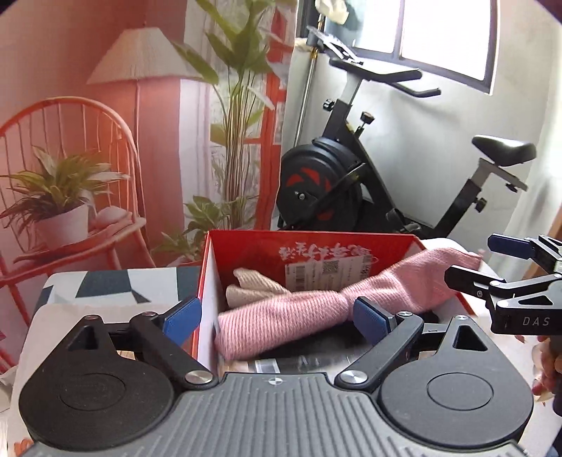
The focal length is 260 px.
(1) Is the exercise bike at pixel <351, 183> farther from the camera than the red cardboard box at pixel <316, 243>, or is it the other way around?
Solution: exercise bike
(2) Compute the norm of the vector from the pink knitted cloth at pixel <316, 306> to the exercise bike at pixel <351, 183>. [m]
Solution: 0.872
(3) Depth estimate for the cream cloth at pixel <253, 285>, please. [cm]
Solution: 31.0
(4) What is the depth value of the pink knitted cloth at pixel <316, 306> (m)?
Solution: 0.251
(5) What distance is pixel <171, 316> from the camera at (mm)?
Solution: 105
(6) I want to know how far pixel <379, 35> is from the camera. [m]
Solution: 1.048
